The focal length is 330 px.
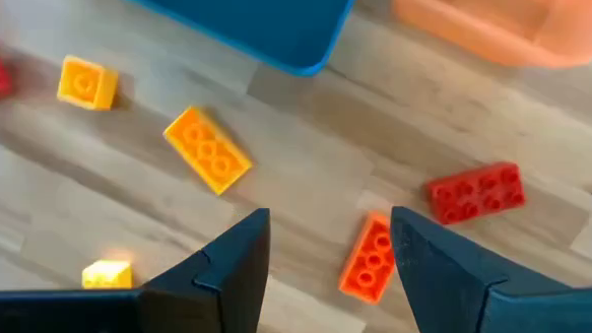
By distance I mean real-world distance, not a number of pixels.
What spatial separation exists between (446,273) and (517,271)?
14mm

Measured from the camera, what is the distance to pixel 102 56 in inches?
10.88

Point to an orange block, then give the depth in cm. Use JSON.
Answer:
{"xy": [371, 257], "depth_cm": 25.5}

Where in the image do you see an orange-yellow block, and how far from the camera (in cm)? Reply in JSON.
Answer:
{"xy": [207, 149], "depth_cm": 25.6}

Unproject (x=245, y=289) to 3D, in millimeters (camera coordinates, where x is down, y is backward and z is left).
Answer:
(28, -76, 12)

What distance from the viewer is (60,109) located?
285mm

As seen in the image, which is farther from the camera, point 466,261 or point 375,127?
point 375,127

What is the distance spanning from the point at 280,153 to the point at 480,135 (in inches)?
6.29

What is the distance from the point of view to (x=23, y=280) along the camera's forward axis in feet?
1.01

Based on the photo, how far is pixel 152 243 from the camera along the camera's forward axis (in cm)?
29.2

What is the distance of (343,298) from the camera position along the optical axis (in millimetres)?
282

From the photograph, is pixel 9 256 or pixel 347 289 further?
pixel 9 256

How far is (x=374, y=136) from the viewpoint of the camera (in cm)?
26.4

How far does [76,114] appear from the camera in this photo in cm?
28.5

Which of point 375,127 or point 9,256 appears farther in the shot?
point 9,256

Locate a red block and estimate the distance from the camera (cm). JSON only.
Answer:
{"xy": [476, 192], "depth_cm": 24.2}

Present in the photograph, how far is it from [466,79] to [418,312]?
221mm

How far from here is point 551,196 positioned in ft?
0.84

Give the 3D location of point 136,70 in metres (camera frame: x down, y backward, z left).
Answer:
(-0.080, -0.275, 0.133)

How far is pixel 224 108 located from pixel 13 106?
0.19 meters
